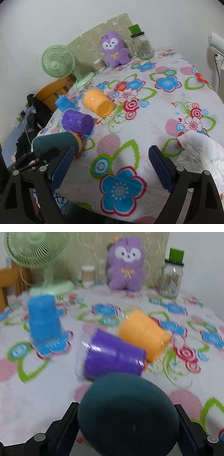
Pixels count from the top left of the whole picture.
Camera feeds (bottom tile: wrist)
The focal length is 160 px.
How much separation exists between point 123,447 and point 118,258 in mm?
580

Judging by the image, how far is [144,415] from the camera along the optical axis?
0.260ft

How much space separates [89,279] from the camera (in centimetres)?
61.1

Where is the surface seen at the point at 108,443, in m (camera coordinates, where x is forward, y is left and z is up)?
(0.079, 0.003, -0.055)

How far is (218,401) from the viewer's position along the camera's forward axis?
20.3 cm

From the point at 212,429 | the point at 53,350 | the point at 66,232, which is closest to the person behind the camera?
the point at 212,429

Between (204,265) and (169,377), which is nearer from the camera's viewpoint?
(169,377)

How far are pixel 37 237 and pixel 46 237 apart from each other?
0.091 feet

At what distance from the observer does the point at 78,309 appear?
1.388 ft

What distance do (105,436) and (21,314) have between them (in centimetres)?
42.5

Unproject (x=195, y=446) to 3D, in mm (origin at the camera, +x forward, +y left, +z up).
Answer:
(62, -41, -50)

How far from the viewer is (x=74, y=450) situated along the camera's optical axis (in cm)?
14.6

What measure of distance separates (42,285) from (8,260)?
0.266 meters

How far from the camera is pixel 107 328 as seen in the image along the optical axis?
348 mm

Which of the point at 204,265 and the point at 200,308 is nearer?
the point at 200,308

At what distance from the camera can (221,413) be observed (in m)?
0.184

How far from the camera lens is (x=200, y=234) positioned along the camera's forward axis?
20.59 inches
